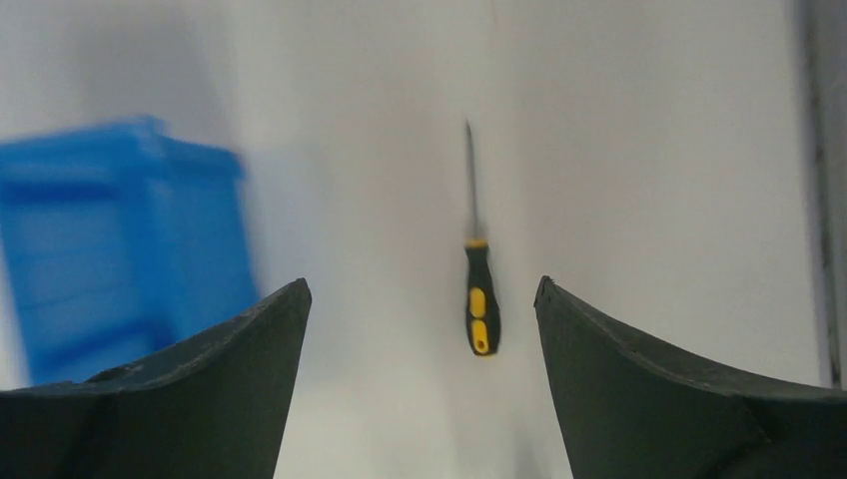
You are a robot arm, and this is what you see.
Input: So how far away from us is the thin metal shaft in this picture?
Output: About 0.366m
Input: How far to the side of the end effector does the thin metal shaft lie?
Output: 0.038m right
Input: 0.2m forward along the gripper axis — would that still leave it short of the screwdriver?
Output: No
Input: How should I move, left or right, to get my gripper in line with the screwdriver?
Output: Right
